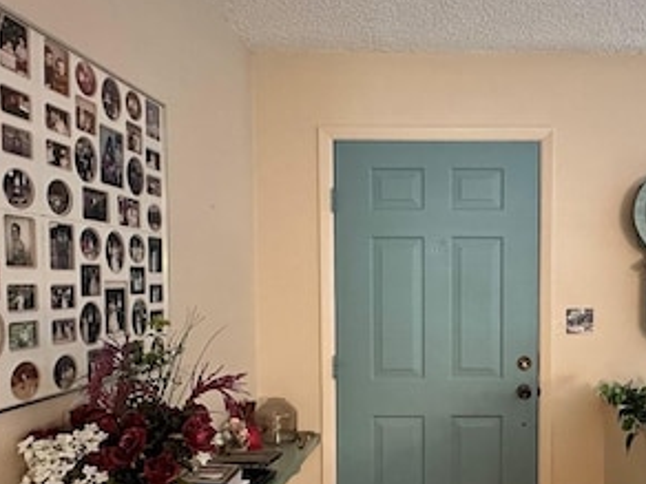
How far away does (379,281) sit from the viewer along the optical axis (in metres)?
2.45

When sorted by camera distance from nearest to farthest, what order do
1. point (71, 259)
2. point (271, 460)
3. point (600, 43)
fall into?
point (71, 259) → point (271, 460) → point (600, 43)

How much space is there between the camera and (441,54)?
2440 mm

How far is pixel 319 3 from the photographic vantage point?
2.15 meters

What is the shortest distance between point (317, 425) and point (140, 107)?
1457mm

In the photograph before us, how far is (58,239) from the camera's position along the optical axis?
4.50 feet

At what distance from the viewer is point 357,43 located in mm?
2448

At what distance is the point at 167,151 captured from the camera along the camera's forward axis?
186 cm

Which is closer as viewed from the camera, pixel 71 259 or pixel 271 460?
pixel 71 259

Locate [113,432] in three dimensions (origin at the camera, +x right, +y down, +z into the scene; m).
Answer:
(-0.38, 0.38, 1.18)

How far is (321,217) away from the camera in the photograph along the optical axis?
2514 millimetres

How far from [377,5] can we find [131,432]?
1642 millimetres

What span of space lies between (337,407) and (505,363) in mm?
769

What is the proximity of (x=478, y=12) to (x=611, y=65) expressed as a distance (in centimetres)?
70

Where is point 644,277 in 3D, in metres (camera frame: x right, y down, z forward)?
(1.40, 0.15, 2.17)

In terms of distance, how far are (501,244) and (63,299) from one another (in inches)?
63.9

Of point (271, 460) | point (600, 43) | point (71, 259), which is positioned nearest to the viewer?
point (71, 259)

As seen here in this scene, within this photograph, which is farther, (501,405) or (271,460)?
(501,405)

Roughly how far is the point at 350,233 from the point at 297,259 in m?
0.26

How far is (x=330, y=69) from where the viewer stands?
256cm

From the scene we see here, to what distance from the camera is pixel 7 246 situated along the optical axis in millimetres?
1234

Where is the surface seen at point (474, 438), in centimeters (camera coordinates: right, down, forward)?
(67, 87, 229)
